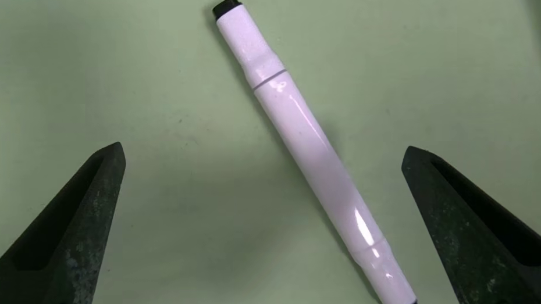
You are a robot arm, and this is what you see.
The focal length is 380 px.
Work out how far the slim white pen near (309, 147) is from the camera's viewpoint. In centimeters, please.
roughly 15.3 centimeters
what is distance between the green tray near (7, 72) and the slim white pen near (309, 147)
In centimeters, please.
roughly 13.3 centimeters
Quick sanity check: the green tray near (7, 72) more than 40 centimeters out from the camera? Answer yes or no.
no
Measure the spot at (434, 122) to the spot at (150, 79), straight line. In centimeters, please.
roughly 12.7 centimeters
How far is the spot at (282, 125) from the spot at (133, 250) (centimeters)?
roughly 8.5 centimeters
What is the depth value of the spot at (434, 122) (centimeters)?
roughly 17.6 centimeters
